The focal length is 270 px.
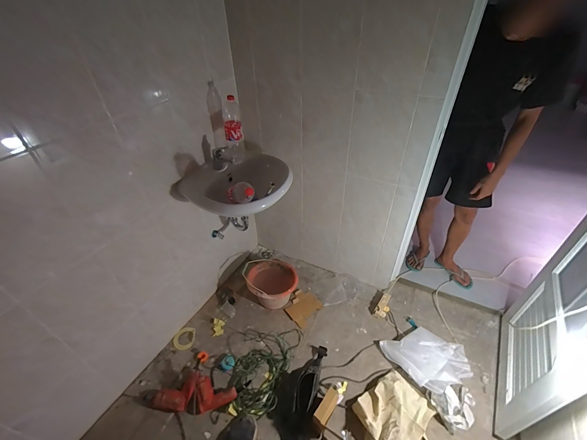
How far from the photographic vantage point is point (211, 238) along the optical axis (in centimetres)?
155.1

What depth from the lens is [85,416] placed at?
3.707ft

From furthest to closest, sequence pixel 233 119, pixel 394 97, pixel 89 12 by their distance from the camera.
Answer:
pixel 233 119 → pixel 394 97 → pixel 89 12

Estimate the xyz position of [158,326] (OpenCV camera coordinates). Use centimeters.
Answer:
(-68.3, 53.6, 138.0)

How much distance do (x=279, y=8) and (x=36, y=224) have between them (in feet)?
3.969

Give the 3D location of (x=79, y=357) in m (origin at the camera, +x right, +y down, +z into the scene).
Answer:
(-0.831, 0.535, 1.061)

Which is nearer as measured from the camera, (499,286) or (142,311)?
(142,311)

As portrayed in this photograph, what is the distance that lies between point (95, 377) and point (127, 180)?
32.54 inches

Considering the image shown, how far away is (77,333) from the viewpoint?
3.380ft

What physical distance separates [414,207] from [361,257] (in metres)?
0.450

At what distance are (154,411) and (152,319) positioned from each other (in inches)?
15.40

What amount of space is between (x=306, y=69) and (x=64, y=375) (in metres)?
1.540

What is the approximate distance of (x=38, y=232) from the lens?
794 millimetres

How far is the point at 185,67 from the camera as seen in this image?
1.127 m

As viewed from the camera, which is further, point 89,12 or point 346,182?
point 346,182

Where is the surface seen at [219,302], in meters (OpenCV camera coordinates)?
(-0.437, 0.485, 1.613)

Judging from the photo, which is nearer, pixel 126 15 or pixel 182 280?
pixel 126 15

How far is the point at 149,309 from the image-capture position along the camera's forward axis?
4.278 feet

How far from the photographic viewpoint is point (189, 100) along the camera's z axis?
1170 millimetres

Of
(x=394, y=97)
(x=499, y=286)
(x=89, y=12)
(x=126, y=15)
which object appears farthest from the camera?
(x=499, y=286)

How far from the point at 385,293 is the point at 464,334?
1.410 feet

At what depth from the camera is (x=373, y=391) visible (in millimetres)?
1221

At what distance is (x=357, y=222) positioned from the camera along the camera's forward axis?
150.4 cm
